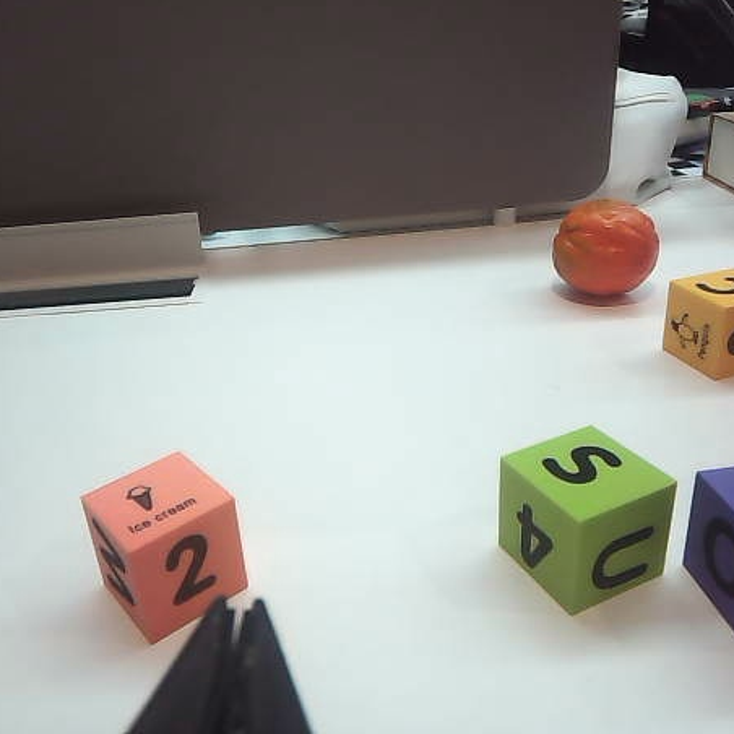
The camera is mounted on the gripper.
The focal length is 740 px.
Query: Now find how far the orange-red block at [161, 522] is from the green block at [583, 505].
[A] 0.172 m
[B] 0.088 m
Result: [A]
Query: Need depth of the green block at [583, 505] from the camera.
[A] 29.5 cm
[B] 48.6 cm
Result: [A]
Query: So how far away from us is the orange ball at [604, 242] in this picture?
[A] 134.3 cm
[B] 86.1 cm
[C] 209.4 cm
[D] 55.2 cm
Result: [D]
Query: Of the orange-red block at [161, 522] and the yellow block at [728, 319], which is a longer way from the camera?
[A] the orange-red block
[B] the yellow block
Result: [B]
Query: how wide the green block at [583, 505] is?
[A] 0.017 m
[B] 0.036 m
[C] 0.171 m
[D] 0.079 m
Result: [D]
